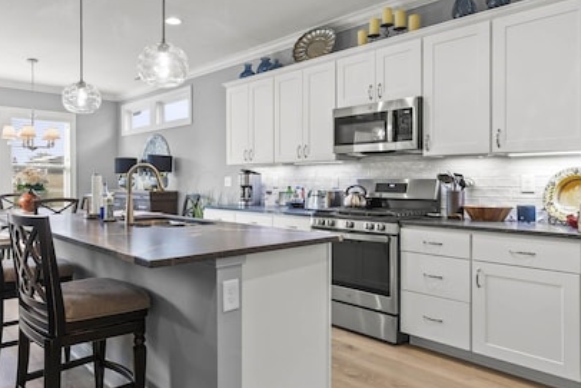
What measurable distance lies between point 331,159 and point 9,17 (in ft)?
10.7

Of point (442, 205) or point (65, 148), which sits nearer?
point (442, 205)

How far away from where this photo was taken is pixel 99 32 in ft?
14.9

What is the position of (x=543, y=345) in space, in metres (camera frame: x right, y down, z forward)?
(1.40, 0.84, 2.73)

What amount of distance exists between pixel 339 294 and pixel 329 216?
611 mm

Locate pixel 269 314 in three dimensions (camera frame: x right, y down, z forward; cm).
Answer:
(-10, 53, 208)

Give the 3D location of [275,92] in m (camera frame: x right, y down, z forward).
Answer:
(-0.16, -1.03, 4.72)

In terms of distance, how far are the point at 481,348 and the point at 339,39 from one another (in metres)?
2.97

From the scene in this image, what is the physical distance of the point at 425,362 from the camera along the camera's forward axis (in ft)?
10.1

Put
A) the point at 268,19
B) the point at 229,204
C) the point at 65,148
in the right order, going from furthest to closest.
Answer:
the point at 65,148 → the point at 229,204 → the point at 268,19

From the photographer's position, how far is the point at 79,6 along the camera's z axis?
3883mm

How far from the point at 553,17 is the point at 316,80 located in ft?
6.37

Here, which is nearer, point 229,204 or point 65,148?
point 229,204

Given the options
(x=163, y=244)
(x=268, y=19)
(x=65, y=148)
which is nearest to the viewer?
(x=163, y=244)

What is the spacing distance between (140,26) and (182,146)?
233 cm

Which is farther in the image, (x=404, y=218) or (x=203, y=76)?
(x=203, y=76)

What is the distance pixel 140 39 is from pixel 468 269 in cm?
384

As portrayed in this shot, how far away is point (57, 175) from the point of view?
7.41 meters

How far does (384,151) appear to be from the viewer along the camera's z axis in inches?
148

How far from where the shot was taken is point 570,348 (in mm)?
2637

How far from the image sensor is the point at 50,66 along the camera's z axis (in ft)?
19.3

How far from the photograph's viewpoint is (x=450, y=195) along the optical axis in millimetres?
3598

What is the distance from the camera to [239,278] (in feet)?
6.25
